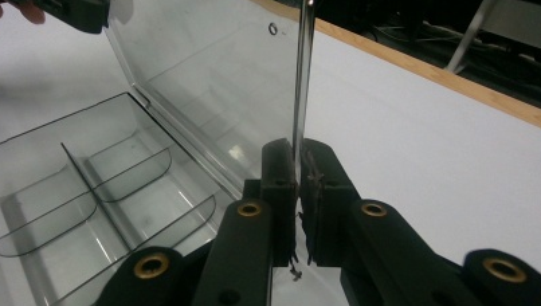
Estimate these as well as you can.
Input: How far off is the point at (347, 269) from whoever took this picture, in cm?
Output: 7.7 centimeters
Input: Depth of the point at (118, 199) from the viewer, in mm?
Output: 214 millimeters
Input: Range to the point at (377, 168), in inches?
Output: 9.9 inches
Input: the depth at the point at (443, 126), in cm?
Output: 29.4 centimeters
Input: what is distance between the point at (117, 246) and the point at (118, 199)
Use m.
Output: 0.039 meters
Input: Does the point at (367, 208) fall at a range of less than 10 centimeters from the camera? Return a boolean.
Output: true
